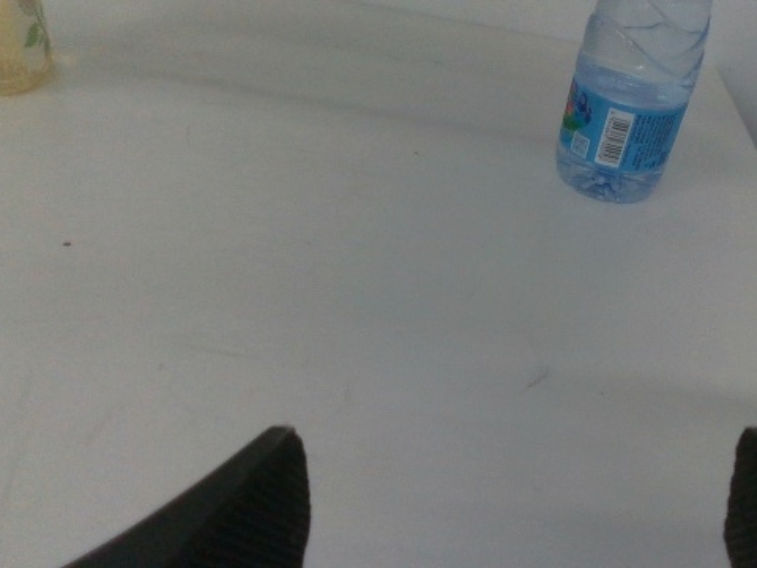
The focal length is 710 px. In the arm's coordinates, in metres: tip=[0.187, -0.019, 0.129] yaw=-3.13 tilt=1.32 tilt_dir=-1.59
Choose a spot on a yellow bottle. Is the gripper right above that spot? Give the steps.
Yellow bottle: pixel (14, 30)
Spot straight below the gripper: below the picture
Offset right in the picture ~ -0.261 m
Offset up in the picture ~ 0.318 m
Picture right, in the arm's axes = (cos(yaw), sin(yaw)) = (cos(-3.13), sin(-3.13)) = (-1.000, -0.012)
Picture up, in the arm's axes = (-sin(yaw), cos(yaw)) = (0.012, -1.000)
Move = offset right * picture right + offset up * picture up = -0.261 * (-1.000, -0.012) + 0.318 * (0.012, -1.000) = (0.265, -0.315) m
Goal = tip + move = (0.187, -0.019) + (0.265, -0.315) = (0.452, -0.334) m
Distance to move = sqrt(0.265**2 + (-0.315)**2) = 0.412 m
Lined up (within 0.02 m)? 0.412 >= 0.02, so no
